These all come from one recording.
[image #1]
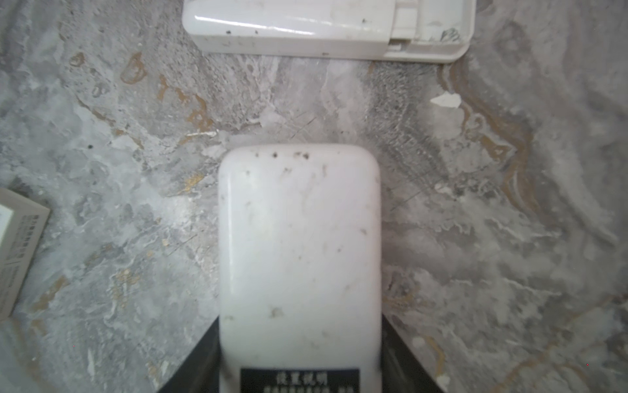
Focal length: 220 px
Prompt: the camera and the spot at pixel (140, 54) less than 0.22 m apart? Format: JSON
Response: {"estimate": true}

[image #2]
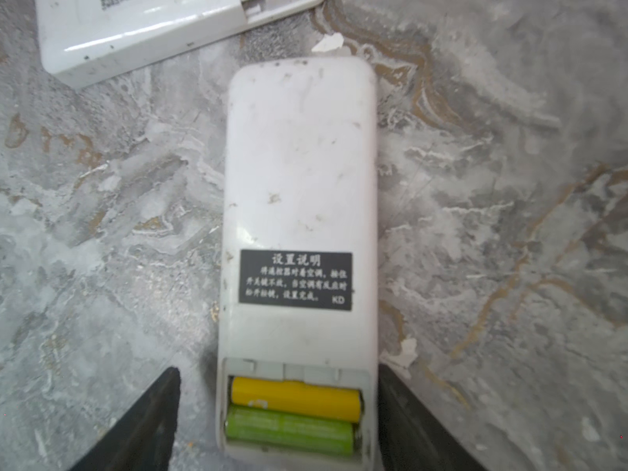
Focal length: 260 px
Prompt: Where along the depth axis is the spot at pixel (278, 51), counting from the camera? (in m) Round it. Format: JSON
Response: {"estimate_m": 0.11}

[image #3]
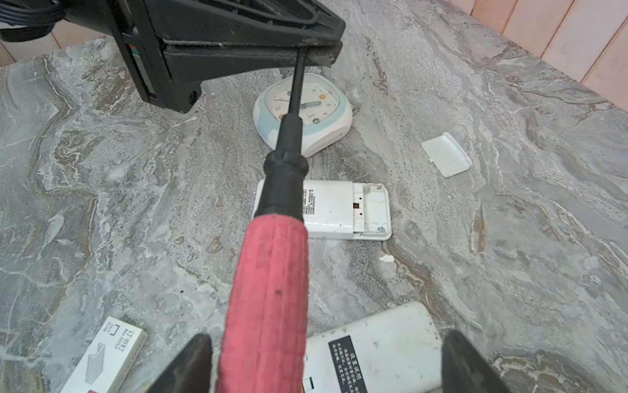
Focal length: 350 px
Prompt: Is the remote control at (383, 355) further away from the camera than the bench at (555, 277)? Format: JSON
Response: {"estimate": false}

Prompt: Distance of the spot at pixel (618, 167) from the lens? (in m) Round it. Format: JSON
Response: {"estimate_m": 0.38}

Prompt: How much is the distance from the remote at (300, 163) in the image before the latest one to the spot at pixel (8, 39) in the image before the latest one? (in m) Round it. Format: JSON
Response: {"estimate_m": 0.17}

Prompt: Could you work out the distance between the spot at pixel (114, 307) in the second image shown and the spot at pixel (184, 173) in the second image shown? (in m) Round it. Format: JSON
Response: {"estimate_m": 0.06}

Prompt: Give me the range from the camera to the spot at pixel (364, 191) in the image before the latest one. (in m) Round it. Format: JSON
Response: {"estimate_m": 0.09}

